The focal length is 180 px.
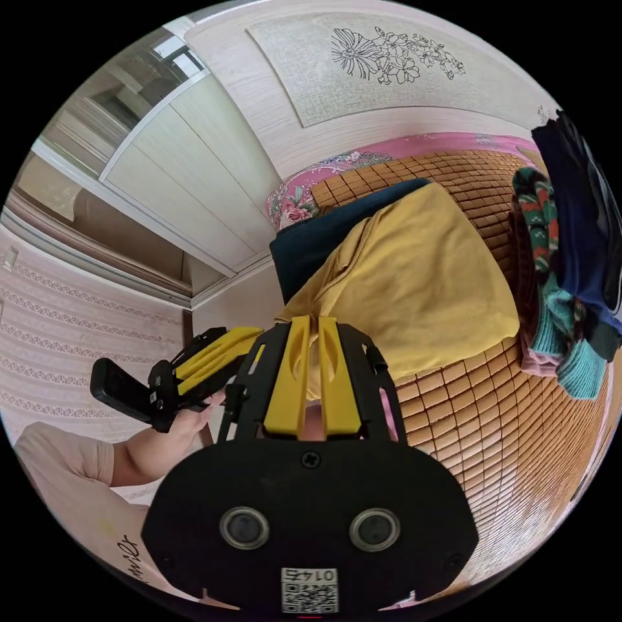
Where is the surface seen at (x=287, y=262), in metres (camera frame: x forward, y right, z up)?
(0.263, -0.039, 0.082)

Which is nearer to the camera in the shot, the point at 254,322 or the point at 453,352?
the point at 453,352

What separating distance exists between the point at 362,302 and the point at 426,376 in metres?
0.15

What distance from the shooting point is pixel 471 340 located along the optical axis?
142 mm

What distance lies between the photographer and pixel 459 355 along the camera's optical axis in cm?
14.9

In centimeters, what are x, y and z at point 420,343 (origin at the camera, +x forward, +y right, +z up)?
(16.1, 10.6, -2.5)

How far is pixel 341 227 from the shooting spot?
0.797 feet

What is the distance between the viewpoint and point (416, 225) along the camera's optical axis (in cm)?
18.4

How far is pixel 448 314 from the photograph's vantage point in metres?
0.15

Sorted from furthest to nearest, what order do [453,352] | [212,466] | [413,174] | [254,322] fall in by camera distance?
[254,322]
[413,174]
[453,352]
[212,466]

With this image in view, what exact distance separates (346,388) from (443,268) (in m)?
0.18

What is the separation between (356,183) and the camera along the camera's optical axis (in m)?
0.33

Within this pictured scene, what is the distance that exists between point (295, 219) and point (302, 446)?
401mm

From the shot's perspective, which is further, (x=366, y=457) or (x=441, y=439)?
(x=441, y=439)

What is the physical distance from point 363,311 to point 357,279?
0.112 ft

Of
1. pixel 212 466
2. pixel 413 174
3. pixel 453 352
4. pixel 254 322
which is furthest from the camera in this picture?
pixel 254 322

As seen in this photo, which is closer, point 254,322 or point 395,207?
point 395,207

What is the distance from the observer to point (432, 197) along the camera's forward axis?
0.587 ft

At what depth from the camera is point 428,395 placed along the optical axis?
0.21 metres

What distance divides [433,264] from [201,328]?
131.5 centimetres

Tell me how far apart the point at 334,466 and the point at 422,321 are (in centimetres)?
16.3

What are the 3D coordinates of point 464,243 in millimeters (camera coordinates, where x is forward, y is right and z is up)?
(162, 181, 87)

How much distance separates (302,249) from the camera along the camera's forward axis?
25.9 centimetres
